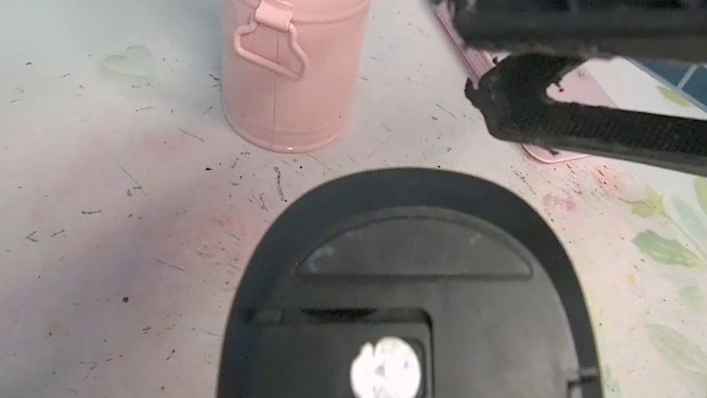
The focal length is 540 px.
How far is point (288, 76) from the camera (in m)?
0.31
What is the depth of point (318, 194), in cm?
7.5
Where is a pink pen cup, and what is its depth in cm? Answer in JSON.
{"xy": [293, 36], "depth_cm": 29.2}
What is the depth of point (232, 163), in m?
0.34
